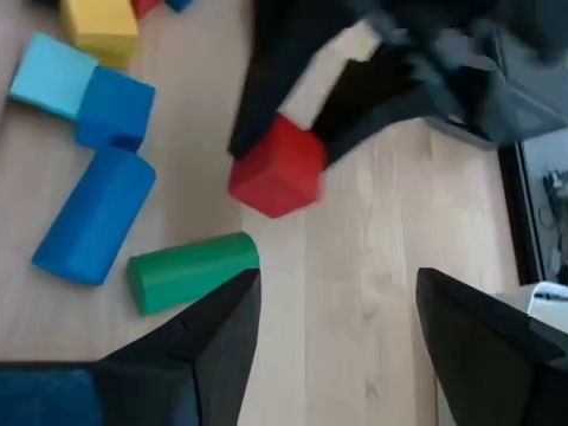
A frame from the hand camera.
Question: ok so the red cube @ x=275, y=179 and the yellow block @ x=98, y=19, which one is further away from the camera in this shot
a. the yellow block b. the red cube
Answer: a

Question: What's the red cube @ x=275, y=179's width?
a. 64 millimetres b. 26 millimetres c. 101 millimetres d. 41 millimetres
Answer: d

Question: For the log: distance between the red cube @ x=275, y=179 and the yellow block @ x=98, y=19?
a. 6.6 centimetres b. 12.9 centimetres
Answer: b

